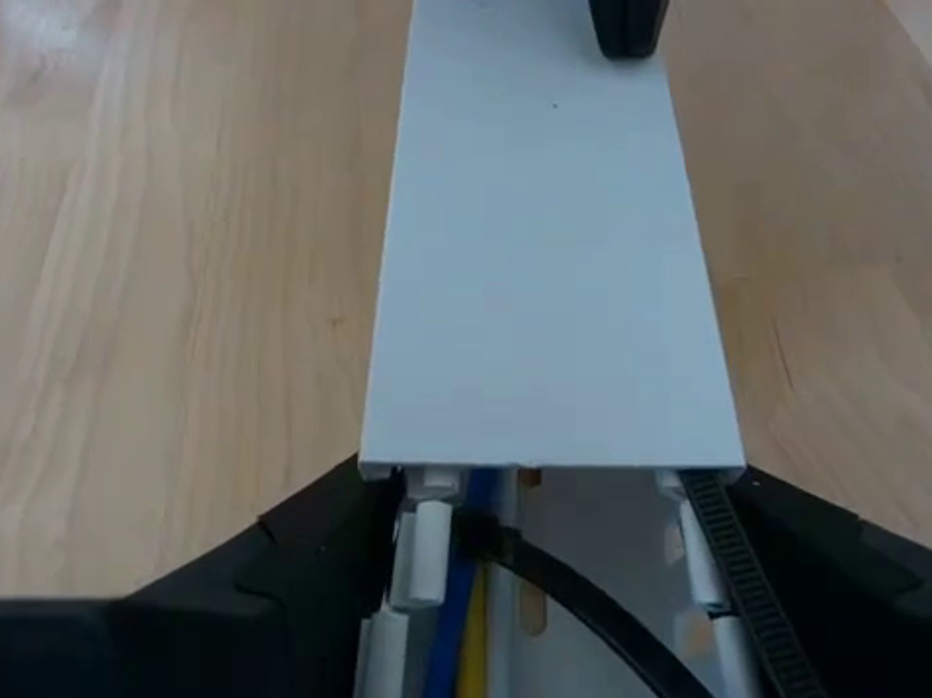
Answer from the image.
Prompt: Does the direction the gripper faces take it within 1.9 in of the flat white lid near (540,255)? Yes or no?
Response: yes

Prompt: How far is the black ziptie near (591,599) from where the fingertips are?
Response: 2.2 cm

